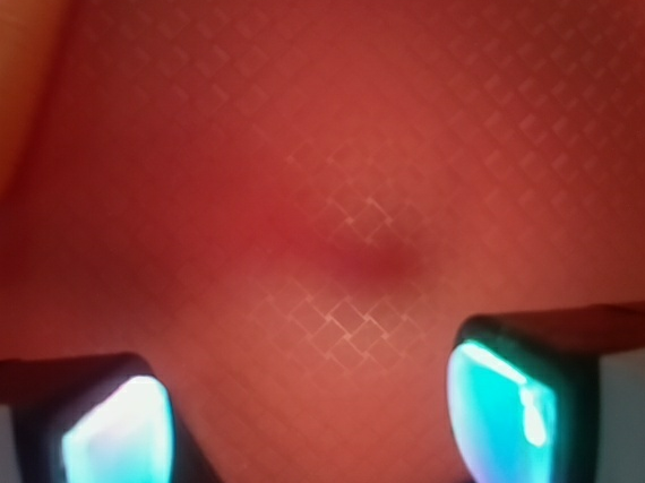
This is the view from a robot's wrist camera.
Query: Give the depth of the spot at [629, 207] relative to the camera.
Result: Close to 11.8 cm.
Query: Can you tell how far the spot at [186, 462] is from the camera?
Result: I'd estimate 11.0 cm.
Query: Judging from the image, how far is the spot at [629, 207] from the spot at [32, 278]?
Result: Roughly 18.9 cm in a straight line.
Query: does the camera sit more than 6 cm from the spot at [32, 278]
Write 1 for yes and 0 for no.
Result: 1
